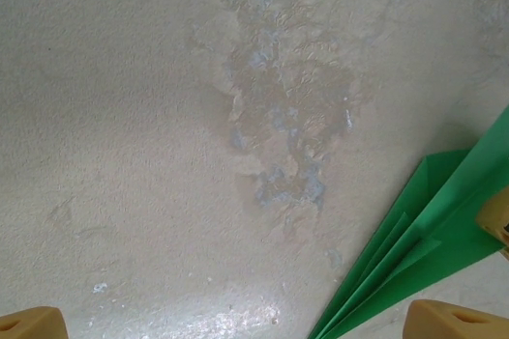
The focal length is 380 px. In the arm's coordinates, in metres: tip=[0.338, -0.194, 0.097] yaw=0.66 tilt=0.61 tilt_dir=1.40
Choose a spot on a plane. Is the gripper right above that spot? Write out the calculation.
Plane: pixel (416, 247)
Going straight down, the gripper lands at: (146, 251)
Error right in the picture ≈ 0.166 m
Error up in the picture ≈ -0.013 m
Picture right, in the arm's axes = (cos(yaw), sin(yaw)) = (cos(0.66), sin(0.66)) = (0.790, 0.613)
Picture up, in the arm's axes = (-sin(yaw), cos(yaw)) = (-0.613, 0.790)
Move = error right × picture right + error up × picture up = 0.166 × (0.790, 0.613) + (-0.013) × (-0.613, 0.790) = (0.139, 0.091) m
Target = tip + move = (0.338, -0.194) + (0.139, 0.091) = (0.477, -0.103) m
Distance to move = √(0.139² + 0.091²) = 0.166 m
Lined up (within 0.02 m)? 0.166 ≥ 0.02, so no
